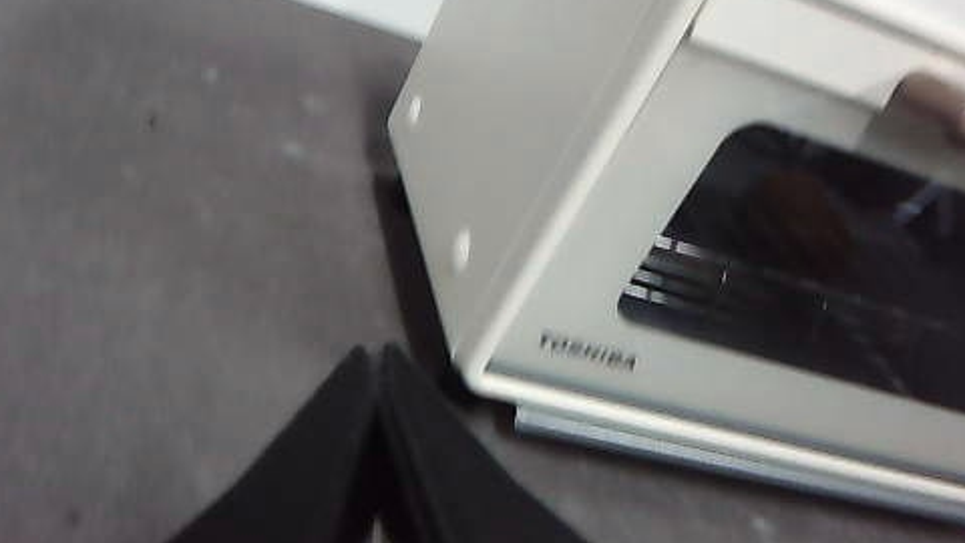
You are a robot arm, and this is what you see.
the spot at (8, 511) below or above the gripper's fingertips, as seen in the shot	below
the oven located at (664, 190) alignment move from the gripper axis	right 9.4 cm, down 4.8 cm
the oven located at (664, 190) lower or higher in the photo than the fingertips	higher
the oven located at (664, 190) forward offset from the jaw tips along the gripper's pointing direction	17.4 cm
